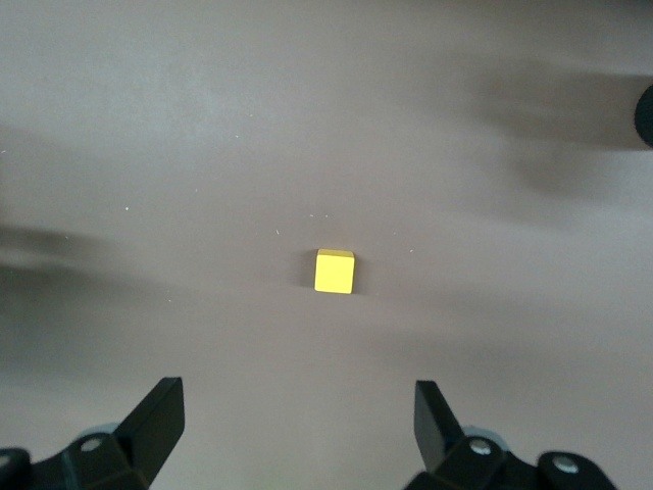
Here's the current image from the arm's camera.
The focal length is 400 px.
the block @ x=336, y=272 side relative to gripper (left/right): Right
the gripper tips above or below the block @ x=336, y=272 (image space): Below
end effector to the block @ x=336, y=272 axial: 36.4 cm
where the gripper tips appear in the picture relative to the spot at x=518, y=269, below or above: Below
